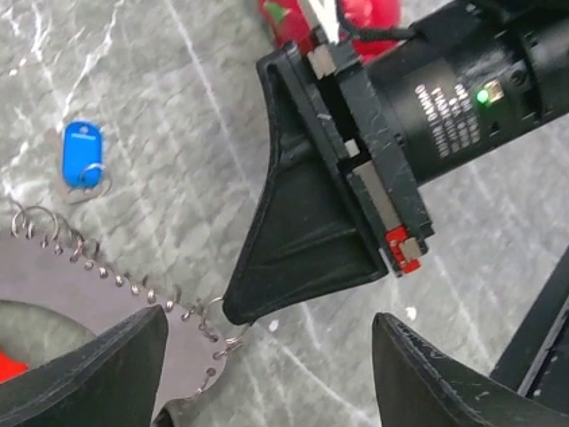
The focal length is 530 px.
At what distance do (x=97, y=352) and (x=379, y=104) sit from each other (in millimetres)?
130

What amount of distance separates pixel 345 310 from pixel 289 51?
199mm

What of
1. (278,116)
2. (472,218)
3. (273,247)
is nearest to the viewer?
(278,116)

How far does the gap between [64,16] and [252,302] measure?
26.0 centimetres

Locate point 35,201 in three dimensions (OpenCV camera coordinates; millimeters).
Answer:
(-142, -7, 303)

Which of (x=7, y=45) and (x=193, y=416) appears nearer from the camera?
(x=193, y=416)

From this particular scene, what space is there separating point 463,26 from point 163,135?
0.706 ft

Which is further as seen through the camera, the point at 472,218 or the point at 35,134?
the point at 472,218

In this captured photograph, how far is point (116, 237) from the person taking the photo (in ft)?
1.022

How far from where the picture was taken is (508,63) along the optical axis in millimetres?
198

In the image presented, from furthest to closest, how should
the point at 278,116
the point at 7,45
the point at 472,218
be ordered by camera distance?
1. the point at 472,218
2. the point at 7,45
3. the point at 278,116

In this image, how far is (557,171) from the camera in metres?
0.523

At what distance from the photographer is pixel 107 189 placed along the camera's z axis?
1.064 ft

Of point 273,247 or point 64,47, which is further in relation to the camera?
point 64,47

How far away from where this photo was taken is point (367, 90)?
0.622 ft

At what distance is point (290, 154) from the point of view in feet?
0.700

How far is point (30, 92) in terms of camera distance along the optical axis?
13.22 inches

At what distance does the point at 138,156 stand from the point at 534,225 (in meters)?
0.345

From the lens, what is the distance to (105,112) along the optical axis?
1.151 ft

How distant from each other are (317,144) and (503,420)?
14.6 centimetres

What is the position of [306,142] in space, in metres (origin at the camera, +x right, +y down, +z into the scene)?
(0.009, -0.028, 0.212)

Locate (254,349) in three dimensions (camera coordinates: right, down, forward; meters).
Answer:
(-0.018, 0.082, 0.311)

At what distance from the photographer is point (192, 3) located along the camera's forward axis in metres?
0.430
